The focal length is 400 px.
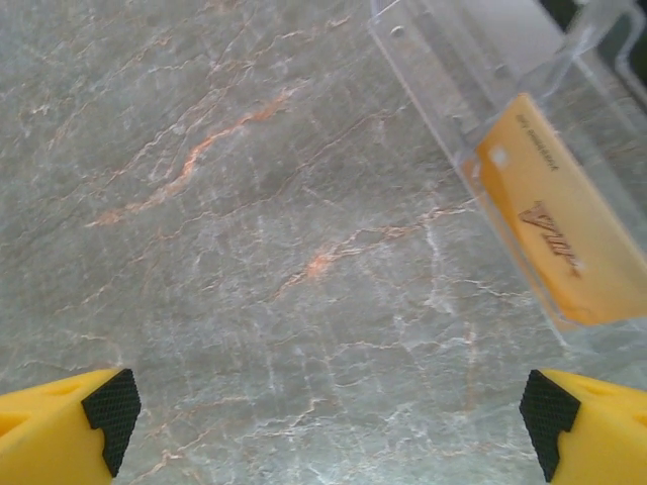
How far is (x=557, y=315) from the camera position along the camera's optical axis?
0.566 feet

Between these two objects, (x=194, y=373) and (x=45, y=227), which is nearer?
(x=194, y=373)

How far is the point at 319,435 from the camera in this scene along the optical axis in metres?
0.206

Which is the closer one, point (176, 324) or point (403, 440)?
point (403, 440)

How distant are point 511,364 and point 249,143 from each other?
0.186 meters

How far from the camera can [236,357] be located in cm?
22.9

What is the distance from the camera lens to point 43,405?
0.072 meters

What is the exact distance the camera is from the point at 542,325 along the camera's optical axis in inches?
6.86

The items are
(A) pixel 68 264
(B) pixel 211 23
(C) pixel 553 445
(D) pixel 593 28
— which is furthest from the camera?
(A) pixel 68 264

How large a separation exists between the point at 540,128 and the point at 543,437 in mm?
103

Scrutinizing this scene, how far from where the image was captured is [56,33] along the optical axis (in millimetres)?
325

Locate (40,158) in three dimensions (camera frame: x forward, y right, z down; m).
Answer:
(0.314, -0.230, -0.065)

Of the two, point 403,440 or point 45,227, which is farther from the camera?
point 45,227

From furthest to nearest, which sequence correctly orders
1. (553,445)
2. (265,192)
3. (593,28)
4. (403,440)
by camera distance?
(265,192) → (403,440) → (593,28) → (553,445)

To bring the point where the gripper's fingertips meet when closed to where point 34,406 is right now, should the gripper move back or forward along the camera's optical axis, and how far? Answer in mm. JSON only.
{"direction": "back", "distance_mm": 22}

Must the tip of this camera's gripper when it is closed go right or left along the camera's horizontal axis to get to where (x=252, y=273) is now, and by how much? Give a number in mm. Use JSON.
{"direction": "left", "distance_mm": 44}

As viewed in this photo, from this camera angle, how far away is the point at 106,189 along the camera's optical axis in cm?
28.3

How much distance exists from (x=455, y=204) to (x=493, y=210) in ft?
0.059

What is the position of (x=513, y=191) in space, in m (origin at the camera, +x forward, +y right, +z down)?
(0.166, 0.078, -0.020)

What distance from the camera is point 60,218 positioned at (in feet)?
0.976

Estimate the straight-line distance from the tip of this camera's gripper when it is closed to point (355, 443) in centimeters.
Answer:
12.6

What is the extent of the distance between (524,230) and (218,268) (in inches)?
6.61

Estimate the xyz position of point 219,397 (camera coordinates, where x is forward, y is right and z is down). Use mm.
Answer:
(230, -63, 93)

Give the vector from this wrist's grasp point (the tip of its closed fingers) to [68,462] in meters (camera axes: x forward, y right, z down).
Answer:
(-0.022, -0.048, 0.005)

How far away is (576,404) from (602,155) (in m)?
0.142

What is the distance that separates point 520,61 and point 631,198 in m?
0.080

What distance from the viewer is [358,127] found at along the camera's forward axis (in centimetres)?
21.7
